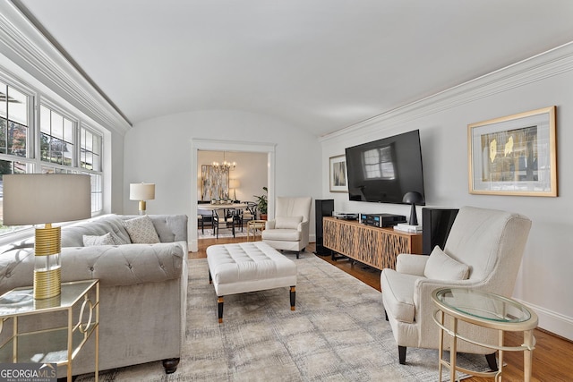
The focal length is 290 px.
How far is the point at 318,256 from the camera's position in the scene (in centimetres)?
496

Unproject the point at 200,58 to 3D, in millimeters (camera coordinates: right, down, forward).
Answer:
(-893, -1370, 2947)

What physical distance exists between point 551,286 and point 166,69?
4214 millimetres

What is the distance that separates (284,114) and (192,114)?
1.70 metres

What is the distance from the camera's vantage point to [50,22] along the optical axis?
200 centimetres

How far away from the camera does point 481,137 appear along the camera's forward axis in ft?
9.70

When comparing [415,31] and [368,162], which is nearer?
[415,31]

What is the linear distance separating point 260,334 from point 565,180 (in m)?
2.73

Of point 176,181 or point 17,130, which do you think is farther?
point 176,181

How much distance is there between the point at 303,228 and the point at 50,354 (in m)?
3.91

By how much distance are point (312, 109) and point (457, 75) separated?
2191 millimetres

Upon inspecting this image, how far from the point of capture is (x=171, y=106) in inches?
186

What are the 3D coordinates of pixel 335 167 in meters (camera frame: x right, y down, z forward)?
(0.99, -0.47, 5.77)

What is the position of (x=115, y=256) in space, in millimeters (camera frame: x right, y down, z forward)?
(-996, 382, 1665)

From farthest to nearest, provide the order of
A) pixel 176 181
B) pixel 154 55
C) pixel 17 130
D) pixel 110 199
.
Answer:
1. pixel 176 181
2. pixel 110 199
3. pixel 154 55
4. pixel 17 130

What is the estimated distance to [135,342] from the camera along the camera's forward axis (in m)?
1.75

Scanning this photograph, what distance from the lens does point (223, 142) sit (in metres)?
5.48

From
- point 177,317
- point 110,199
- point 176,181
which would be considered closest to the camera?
point 177,317

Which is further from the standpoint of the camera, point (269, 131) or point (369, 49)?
point (269, 131)

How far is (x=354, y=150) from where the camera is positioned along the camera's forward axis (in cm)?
464

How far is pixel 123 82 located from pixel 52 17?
1.33 metres

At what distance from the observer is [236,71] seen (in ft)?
10.9

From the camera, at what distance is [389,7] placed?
2010 millimetres
